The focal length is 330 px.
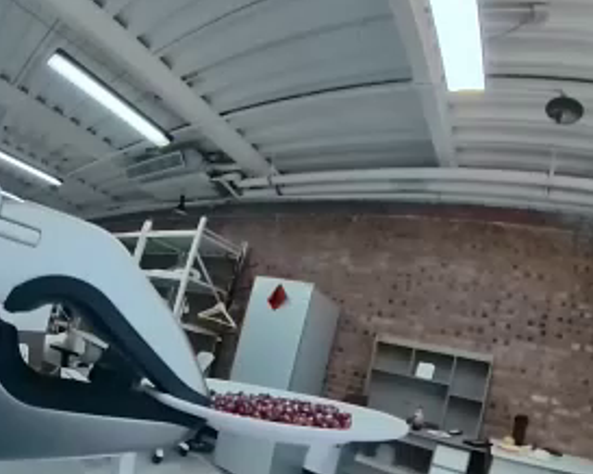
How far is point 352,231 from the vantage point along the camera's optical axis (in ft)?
9.594

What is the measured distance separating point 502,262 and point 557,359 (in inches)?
32.03

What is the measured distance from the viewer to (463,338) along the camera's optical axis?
6.748 feet

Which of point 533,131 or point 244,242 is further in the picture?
point 244,242

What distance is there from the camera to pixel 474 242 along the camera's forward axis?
2.318 m

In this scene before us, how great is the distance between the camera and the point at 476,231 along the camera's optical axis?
2.346 m

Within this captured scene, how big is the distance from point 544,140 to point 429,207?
1037 millimetres

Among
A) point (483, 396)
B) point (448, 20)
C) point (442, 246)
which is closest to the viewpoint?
point (448, 20)

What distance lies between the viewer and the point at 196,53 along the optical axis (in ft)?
7.874

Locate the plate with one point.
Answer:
(372, 425)

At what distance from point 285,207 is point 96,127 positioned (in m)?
2.318

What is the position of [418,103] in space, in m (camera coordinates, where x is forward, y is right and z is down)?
(2.207, 0.800, -0.956)

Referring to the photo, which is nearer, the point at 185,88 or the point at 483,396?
the point at 483,396

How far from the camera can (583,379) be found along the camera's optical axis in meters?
1.514

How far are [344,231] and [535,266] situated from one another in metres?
1.614

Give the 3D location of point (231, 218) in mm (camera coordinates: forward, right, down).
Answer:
(3842, -733, -216)

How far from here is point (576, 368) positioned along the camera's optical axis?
156.7 cm

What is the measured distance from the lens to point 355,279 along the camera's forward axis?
8.902ft
